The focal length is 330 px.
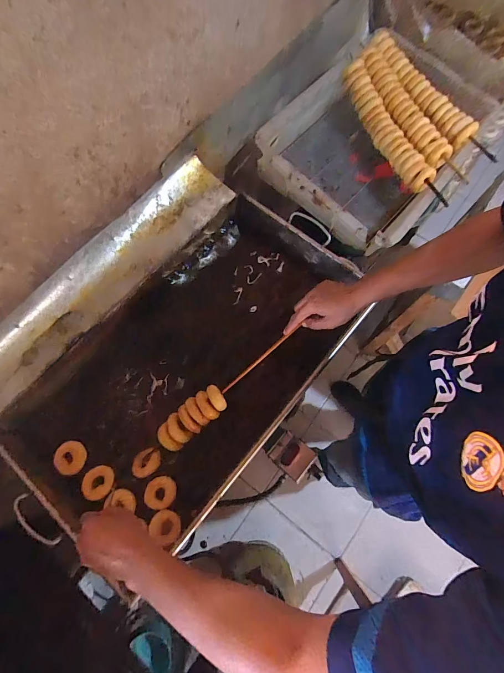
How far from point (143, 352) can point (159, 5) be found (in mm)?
725

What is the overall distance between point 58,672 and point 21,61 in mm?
1152

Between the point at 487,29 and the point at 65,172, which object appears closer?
the point at 65,172

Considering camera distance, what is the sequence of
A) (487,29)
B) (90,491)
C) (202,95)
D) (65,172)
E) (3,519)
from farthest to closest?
(487,29) → (3,519) → (202,95) → (90,491) → (65,172)

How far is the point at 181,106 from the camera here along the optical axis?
2.536 feet

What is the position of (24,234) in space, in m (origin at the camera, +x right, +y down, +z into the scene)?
(-0.445, -0.199, 0.637)

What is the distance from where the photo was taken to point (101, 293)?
80.3 centimetres

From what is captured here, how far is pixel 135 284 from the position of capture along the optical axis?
82.2 centimetres

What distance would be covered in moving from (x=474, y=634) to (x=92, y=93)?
874 mm

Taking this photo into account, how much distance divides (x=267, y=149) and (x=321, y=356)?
2.108 feet

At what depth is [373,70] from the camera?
1013mm

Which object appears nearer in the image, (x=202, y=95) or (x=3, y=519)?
(x=202, y=95)

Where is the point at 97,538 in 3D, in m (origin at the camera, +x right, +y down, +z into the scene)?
(-0.231, 0.302, 0.488)

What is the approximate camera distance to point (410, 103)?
980mm

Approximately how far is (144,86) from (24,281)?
1.561ft

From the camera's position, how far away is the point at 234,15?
0.77 meters

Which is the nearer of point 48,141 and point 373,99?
point 48,141

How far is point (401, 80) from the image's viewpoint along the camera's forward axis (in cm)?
100.0

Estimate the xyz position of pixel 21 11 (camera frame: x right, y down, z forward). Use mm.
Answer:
(-317, -446, 448)

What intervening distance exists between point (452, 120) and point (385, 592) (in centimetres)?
165.6

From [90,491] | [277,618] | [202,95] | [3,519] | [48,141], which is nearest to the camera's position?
[277,618]

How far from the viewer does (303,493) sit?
58.44 inches

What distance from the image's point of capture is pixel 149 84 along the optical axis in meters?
0.68
